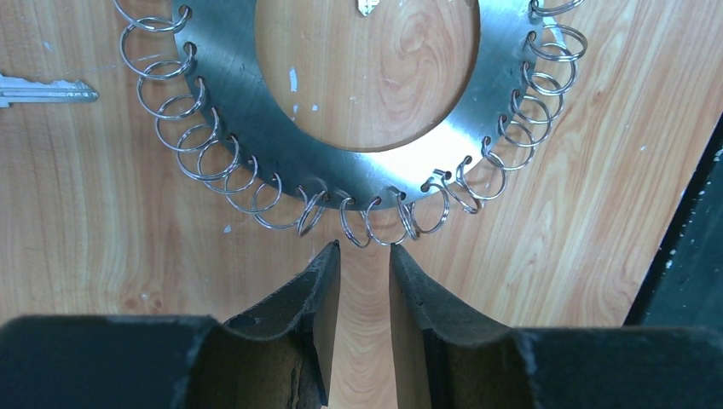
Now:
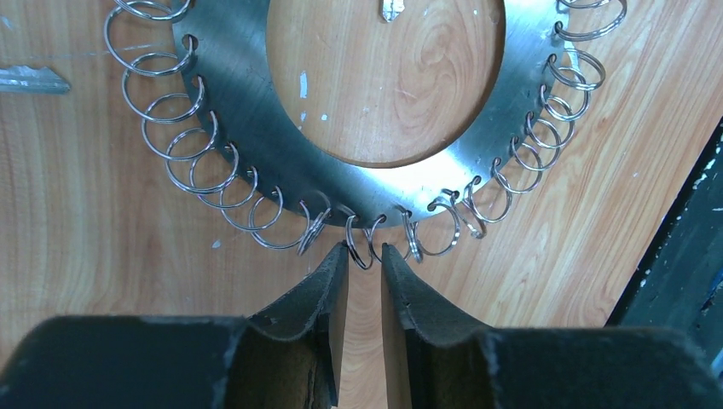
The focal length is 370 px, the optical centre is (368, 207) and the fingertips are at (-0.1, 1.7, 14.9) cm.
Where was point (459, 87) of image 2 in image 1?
[441, 71]
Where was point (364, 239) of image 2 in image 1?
[362, 221]
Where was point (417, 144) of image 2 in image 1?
[405, 128]
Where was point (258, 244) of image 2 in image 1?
[263, 227]
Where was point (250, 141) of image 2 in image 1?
[248, 132]
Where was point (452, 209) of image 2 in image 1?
[443, 188]
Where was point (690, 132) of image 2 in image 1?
[700, 100]
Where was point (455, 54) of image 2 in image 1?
[434, 40]
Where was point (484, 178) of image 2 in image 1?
[476, 158]
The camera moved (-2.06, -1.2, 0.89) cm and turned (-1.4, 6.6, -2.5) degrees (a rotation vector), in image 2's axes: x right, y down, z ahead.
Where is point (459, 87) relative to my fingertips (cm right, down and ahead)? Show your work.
Same point in image 1: (441, 71)
Lens distortion: small
Corrected for the turn = (441, 71) rotated by (1.4, -6.6, 2.5) degrees = (404, 65)
Shift in x = 404 - 459 = -55 px
Pixels from centre = 404 - 368 = 36 px
Depth = (focal length * move right - pixels from centre * move ahead) / shift = (370 * (-2.06) - 36 * 0.89) / (-55) = (-762.2 - 32.04) / (-55) = -794.24 / (-55) = 14.4 cm
Right of the camera = (x - centre x) * depth / focal length = (459 - 368) * 14.4 / 370 = 3.5 cm
Down from the camera = (y - centre y) * depth / focal length = (87 - 207) * 14.4 / 370 = -4.7 cm
Offset = (right, down, depth) - fingertips = (3.5, -4.7, 14.4) - (-0.1, 1.7, 14.9) = (3.6, -6.4, -0.5) cm
Would the fingertips close on that exact spot? no
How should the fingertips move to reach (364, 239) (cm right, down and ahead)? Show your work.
Same point in image 1: (362, 221)
Lens distortion: small
Corrected for the turn = (362, 221) rotated by (1.4, -6.6, 2.5) degrees = (319, 211)
Shift in x = 319 - 364 = -45 px
Pixels from centre = 319 - 368 = -49 px
Depth = (focal length * move right - pixels from centre * move ahead) / shift = (370 * (-2.06) - (-49) * 0.89) / (-45) = (-762.2 - (-43.61)) / (-45) = -718.59 / (-45) = 16.0 cm
Right of the camera = (x - centre x) * depth / focal length = (364 - 368) * 16.0 / 370 = -0.2 cm
Down from the camera = (y - centre y) * depth / focal length = (239 - 207) * 16.0 / 370 = 1.4 cm
Offset = (right, down, depth) - fingertips = (-0.2, 1.4, 16.0) - (-0.1, 1.7, 14.9) = (-0.1, -0.3, 1.1) cm
Would the fingertips close on that exact spot? maybe
